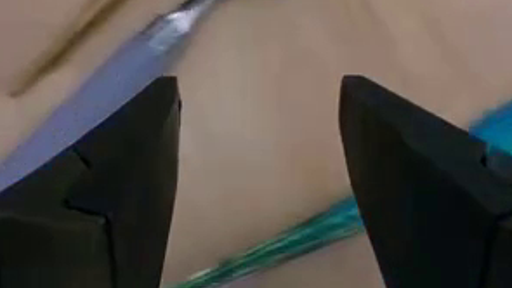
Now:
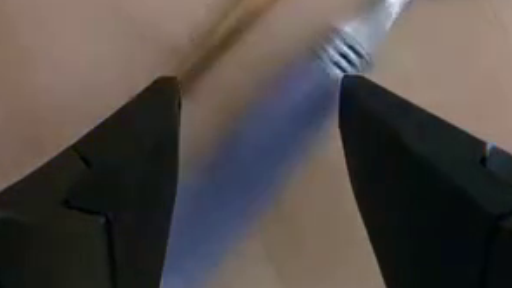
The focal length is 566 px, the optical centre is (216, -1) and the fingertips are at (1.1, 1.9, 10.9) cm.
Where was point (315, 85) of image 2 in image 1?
[147, 56]
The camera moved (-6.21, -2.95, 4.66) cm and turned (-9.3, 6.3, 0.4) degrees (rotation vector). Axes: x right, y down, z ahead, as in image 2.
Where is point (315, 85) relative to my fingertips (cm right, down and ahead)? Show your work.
Same point in image 1: (147, 56)
Lens distortion: small
With the camera's turn undone = (147, 56) rotated by (9.3, -6.3, -0.4) degrees = (83, -35)
Shift in x = 83 - 315 = -232 px
Pixels from centre = 83 - 216 = -133 px
Depth = (focal length * move right - pixels from centre * move ahead) / shift = (566 * (-6.21) - (-133) * 4.66) / (-232) = (-3514.86 - (-619.78)) / (-232) = -2895.08 / (-232) = 12.5 cm
Right of the camera = (x - centre x) * depth / focal length = (315 - 216) * 12.5 / 566 = 2.2 cm
Down from the camera = (y - centre y) * depth / focal length = (85 - (-1)) * 12.5 / 566 = 1.9 cm
From the fingertips = (right, down, depth) - fingertips = (2.2, 1.9, 12.5) - (1.1, 1.9, 10.9) = (1.1, 0.0, 1.6) cm
If I closed now, would that point be between the fingertips? maybe
